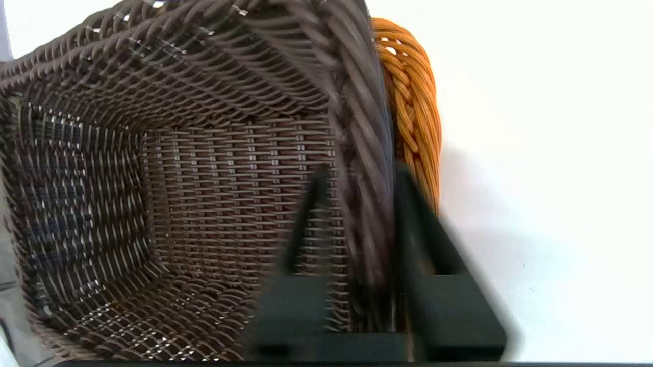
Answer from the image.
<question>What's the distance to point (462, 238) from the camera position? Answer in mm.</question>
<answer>252 millimeters</answer>
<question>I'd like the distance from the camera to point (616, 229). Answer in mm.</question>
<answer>215 millimeters</answer>
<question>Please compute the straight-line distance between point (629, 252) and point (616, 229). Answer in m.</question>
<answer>0.018 meters</answer>
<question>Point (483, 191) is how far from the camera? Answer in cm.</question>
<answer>24.3 centimeters</answer>
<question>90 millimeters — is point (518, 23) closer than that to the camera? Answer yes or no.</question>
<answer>no</answer>
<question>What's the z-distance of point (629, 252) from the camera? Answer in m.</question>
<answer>0.214 meters</answer>
